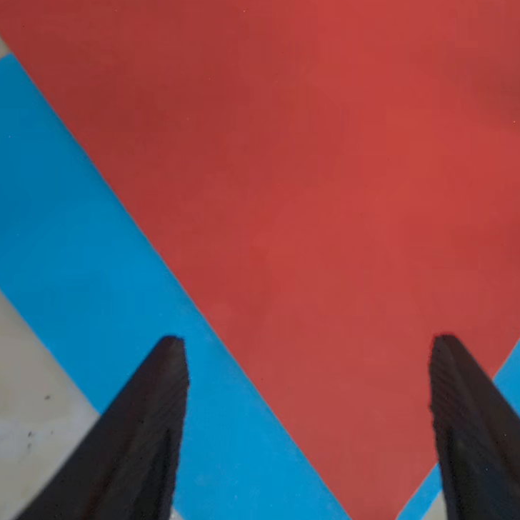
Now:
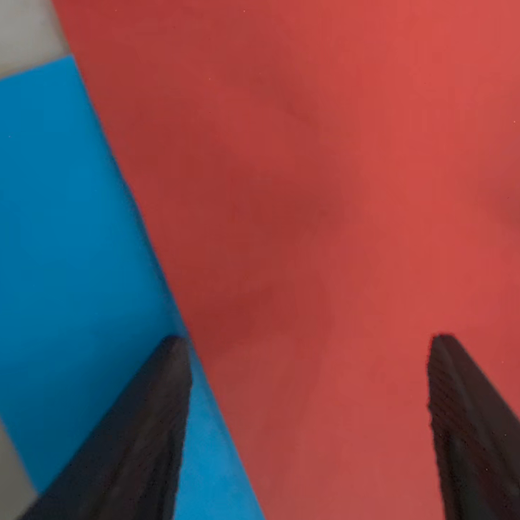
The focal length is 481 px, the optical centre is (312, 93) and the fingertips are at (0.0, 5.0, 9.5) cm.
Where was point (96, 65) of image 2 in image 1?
[37, 51]
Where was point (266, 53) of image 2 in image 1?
[180, 12]
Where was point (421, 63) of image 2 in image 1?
out of view
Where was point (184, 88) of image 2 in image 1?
[110, 57]
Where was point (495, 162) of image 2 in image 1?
[429, 64]
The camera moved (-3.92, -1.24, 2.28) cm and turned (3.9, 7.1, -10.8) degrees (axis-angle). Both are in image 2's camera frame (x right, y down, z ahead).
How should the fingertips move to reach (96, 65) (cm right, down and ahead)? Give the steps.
In image 1: (37, 51)
Lens distortion: small
Corrected for the turn = (37, 51) rotated by (-3.9, -7.1, 10.8) degrees = (-35, 21)
Shift in x = -35 - 96 = -131 px
Pixels from centre = -35 - 312 = -347 px
Depth = (focal length * move right - pixels from centre * move ahead) / shift = (481 * (-3.92) - (-347) * 2.28) / (-131) = (-1885.52 - (-791.16)) / (-131) = -1094.36 / (-131) = 8.4 cm
Right of the camera = (x - centre x) * depth / focal length = (96 - 312) * 8.4 / 481 = -3.8 cm
Down from the camera = (y - centre y) * depth / focal length = (65 - 93) * 8.4 / 481 = -0.5 cm
Offset = (right, down, depth) - fingertips = (-3.8, -0.5, 8.4) - (0.0, 5.0, 9.5) = (-3.8, -5.5, -1.1) cm
Would the fingertips close on that exact spot? no
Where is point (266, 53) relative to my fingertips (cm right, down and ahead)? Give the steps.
In image 1: (180, 12)
Lens distortion: small
Corrected for the turn = (180, 12) rotated by (-3.9, -7.1, 10.8) degrees = (131, 13)
Shift in x = 131 - 266 = -135 px
Pixels from centre = 131 - 312 = -181 px
Depth = (focal length * move right - pixels from centre * move ahead) / shift = (481 * (-3.92) - (-181) * 2.28) / (-135) = (-1885.52 - (-412.68)) / (-135) = -1472.84 / (-135) = 10.9 cm
Right of the camera = (x - centre x) * depth / focal length = (266 - 312) * 10.9 / 481 = -1.0 cm
Down from the camera = (y - centre y) * depth / focal length = (53 - 93) * 10.9 / 481 = -0.9 cm
Offset = (right, down, depth) - fingertips = (-1.0, -0.9, 10.9) - (0.0, 5.0, 9.5) = (-1.0, -5.9, 1.4) cm
Would the fingertips close on that exact spot? no
